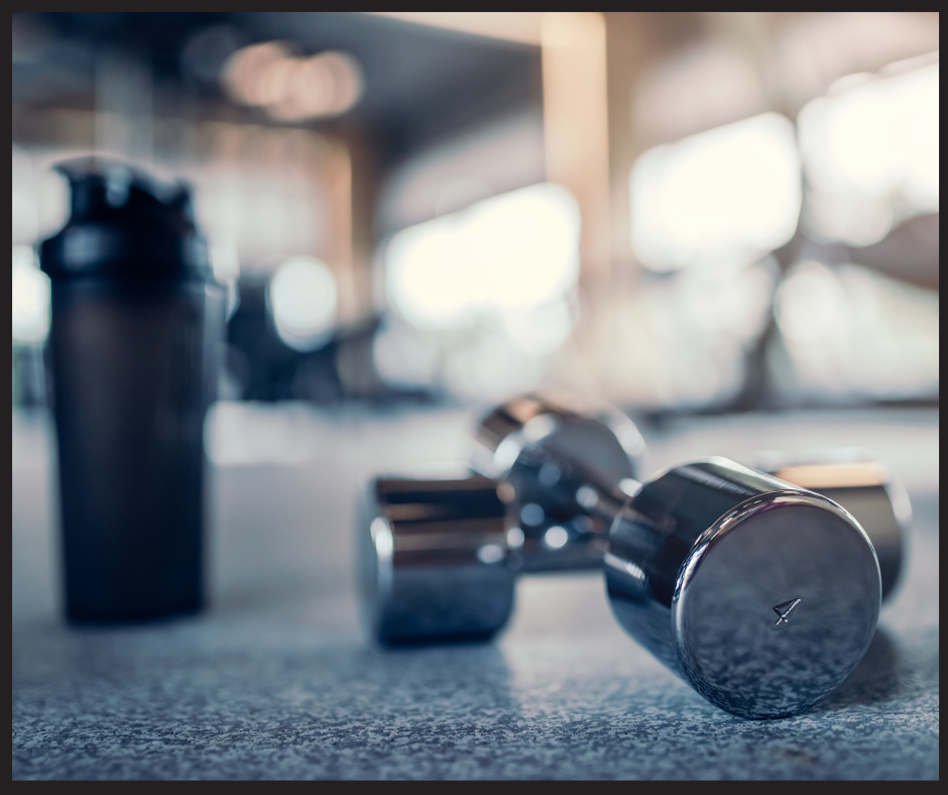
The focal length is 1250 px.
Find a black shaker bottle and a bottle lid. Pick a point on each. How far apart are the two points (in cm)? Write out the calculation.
Black shaker bottle: pixel (129, 393), depth ≈ 60.1 cm
Bottle lid: pixel (124, 226), depth ≈ 58.6 cm
Difference across the image ≈ 7.9 cm
Depth difference = 60.1 − 58.6 = 1.5 cm
Distance = √(difference across the image² + depth difference²) = √(7.9² + 1.5²) = 8.0 cm
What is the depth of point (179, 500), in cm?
61.5
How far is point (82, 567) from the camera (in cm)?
60.7
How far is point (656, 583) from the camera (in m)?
0.45
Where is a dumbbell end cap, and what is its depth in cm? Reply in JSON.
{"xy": [775, 604], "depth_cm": 43.7}
